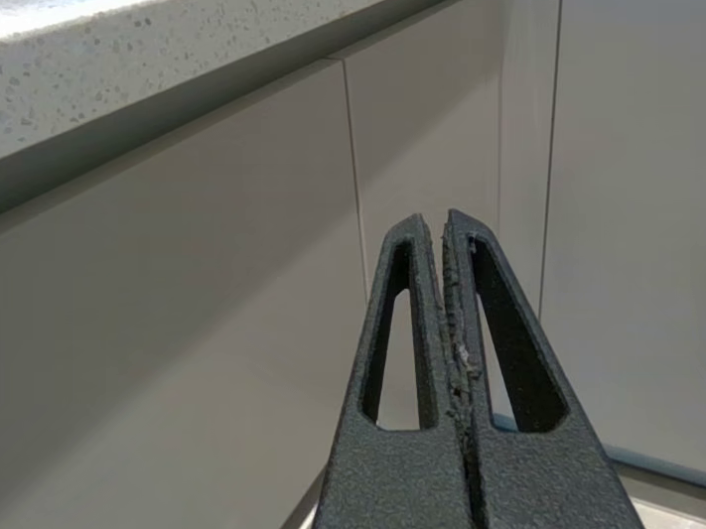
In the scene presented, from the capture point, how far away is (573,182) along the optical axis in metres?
0.789

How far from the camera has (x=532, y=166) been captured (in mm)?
804

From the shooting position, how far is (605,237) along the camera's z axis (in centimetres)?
81.0

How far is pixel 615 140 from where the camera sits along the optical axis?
2.422 ft

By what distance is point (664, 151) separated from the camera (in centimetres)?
71.8

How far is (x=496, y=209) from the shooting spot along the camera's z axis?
32.13 inches

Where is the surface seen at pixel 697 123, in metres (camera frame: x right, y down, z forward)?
(0.375, -0.153, 0.686)

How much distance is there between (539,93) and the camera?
0.750 meters

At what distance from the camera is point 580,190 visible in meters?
0.791

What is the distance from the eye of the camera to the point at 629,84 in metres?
0.699
